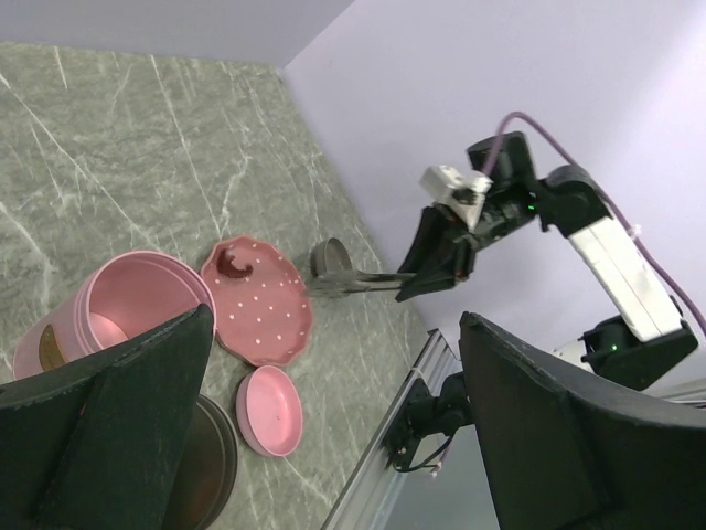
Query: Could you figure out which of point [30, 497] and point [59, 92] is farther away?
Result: Point [59, 92]
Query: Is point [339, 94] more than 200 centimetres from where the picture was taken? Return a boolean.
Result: False
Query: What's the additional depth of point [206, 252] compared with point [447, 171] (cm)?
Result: Approximately 13.4 centimetres
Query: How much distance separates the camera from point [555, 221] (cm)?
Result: Approximately 50.8 centimetres
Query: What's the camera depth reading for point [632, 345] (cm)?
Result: Approximately 56.1 centimetres
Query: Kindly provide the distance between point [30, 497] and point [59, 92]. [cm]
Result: Approximately 59.6 centimetres
